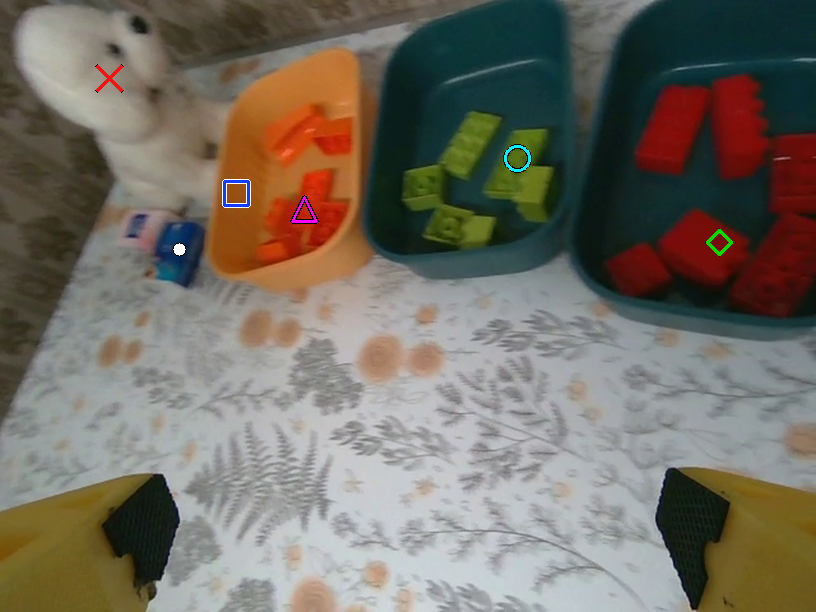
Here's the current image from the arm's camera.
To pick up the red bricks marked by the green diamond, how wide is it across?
1.8 inches.
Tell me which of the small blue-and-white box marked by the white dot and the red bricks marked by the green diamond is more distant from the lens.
The small blue-and-white box.
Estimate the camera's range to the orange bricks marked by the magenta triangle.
19.6 inches.
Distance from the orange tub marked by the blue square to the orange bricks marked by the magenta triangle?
3.0 inches.
